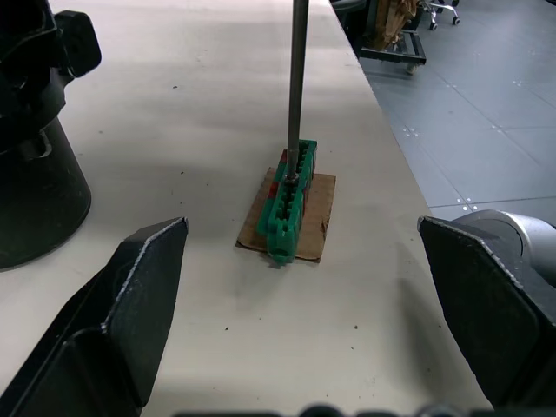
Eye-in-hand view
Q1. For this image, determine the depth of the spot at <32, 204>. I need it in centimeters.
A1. 10 centimeters.

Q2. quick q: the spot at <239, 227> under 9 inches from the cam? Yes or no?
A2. Yes.

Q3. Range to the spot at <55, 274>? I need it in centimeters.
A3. 10 centimeters.

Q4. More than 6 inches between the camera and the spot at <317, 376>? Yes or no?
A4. No.

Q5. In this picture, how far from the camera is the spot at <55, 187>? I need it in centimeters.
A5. 10 centimeters.

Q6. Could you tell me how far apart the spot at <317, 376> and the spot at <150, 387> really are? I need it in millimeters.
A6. 40 millimeters.

